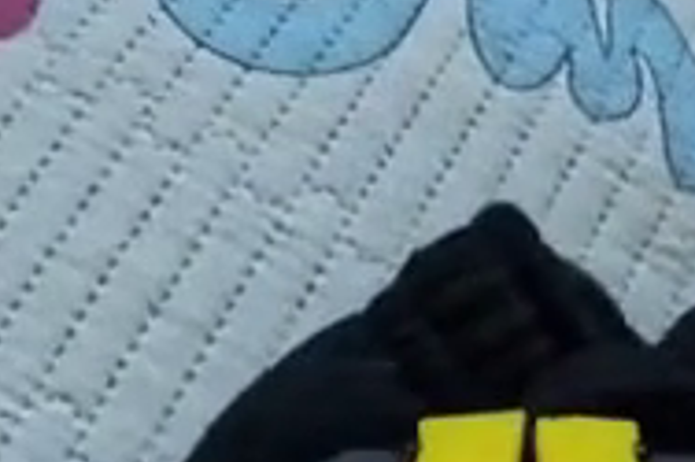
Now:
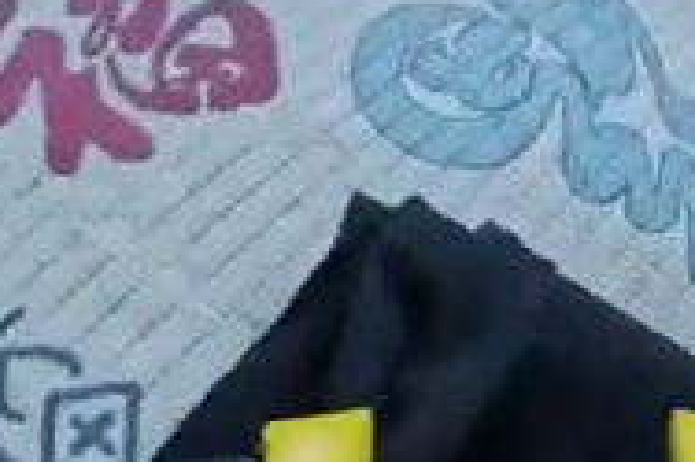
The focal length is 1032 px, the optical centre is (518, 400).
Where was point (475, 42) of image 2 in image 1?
out of view
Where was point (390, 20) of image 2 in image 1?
out of view
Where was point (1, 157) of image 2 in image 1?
out of view
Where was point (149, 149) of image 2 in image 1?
out of view
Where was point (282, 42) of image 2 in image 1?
out of view
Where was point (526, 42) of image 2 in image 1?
out of view
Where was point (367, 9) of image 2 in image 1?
out of view
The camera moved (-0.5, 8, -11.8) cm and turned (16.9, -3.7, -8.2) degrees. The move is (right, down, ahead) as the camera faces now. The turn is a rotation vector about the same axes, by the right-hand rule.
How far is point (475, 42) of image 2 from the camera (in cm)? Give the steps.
Same point in image 1: out of view, so can't triangulate
Depth ≈ 44.5 cm
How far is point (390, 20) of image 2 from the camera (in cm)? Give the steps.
Same point in image 1: out of view, so can't triangulate
Depth ≈ 43.6 cm
